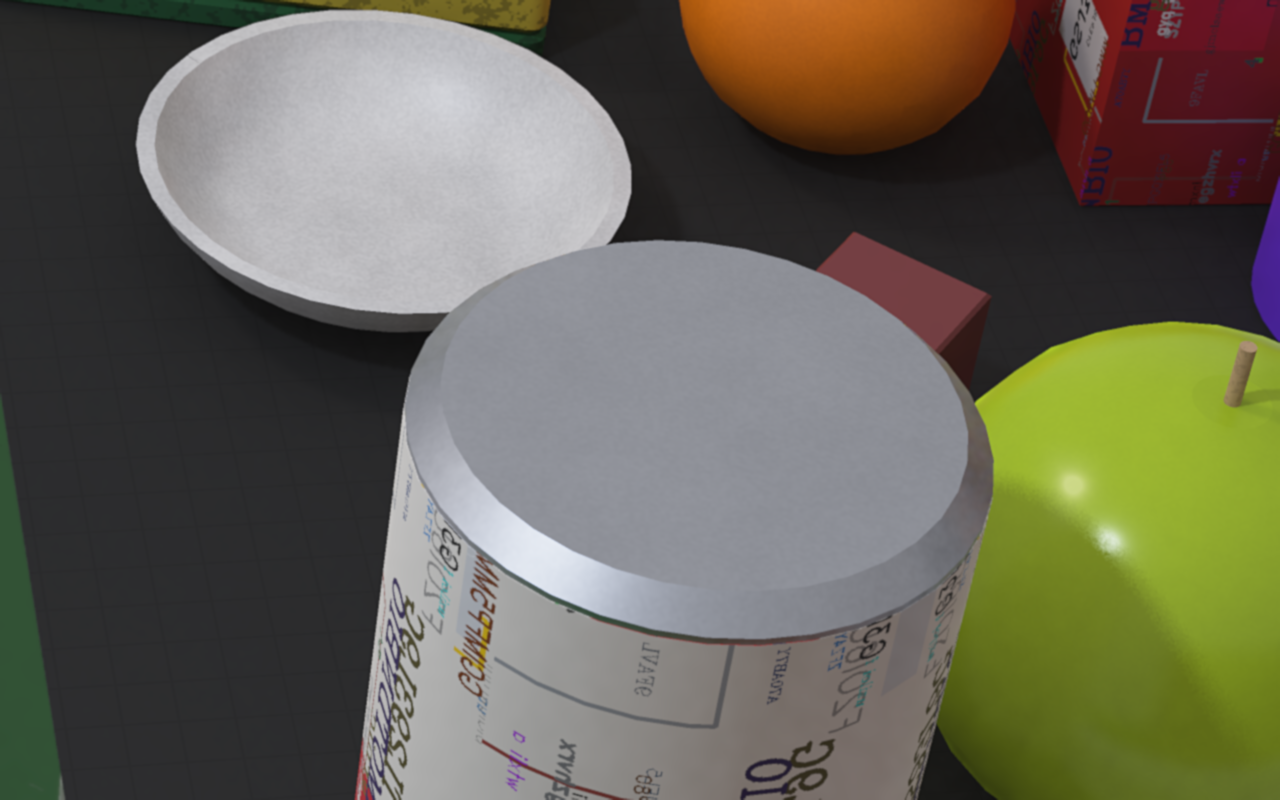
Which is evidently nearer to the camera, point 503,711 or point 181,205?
point 503,711

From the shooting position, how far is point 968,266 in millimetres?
716

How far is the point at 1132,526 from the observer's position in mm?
565

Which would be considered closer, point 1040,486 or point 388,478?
point 1040,486

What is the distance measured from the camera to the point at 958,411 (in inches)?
20.16

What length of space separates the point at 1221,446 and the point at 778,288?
0.080 meters

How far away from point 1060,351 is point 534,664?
0.136 metres

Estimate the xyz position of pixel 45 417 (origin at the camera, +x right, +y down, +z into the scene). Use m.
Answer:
(-0.095, 0.003, 0.654)

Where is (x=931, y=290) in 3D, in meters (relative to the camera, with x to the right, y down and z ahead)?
(0.047, -0.017, 0.653)

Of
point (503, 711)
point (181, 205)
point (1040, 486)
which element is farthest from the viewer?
point (181, 205)

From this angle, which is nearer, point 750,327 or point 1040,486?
point 750,327

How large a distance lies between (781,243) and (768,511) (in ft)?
0.738

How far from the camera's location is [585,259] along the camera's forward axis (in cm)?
52.5

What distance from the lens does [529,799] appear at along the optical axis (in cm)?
50.4

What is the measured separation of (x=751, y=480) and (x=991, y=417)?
0.328 feet

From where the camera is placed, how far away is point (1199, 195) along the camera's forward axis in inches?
28.99

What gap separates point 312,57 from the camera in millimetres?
715

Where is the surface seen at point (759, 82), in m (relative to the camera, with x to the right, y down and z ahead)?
(0.021, -0.055, 0.710)

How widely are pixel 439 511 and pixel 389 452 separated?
16.7cm

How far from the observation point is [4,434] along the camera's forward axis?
1.978 m

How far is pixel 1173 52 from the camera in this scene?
713mm

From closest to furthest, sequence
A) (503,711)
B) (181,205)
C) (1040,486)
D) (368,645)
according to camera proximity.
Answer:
(503,711) < (1040,486) < (368,645) < (181,205)

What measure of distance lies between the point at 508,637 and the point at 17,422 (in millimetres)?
184
